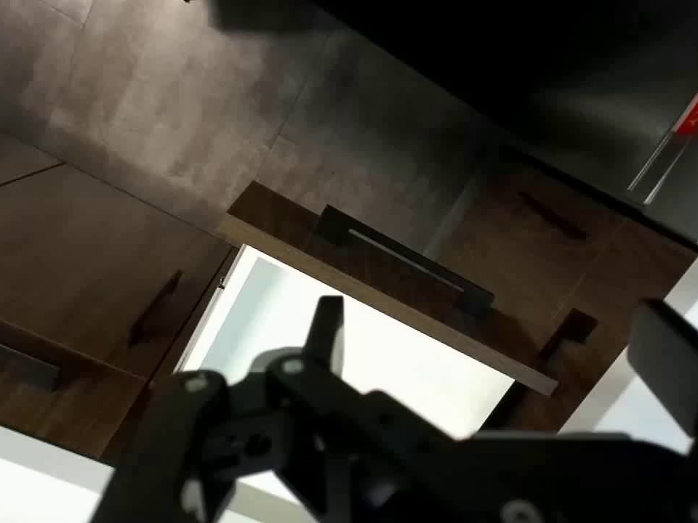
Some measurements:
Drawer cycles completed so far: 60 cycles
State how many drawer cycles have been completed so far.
60 cycles have been completed so far.
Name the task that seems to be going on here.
Opening or closing a drawer
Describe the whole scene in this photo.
The view looks down on dark brown wooden cabinets with dark handles and a brownish-grey floor. A drawer with a bright white interior stands open in the middle, and white counter surfaces show at the lower corners. Black gripper parts fill much of the bottom of the picture.
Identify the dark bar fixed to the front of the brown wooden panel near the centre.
It is a drawer handle.
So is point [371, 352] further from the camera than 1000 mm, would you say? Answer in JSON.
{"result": false}
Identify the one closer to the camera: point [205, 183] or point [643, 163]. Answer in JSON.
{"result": "point [643, 163]"}
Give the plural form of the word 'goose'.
Geese
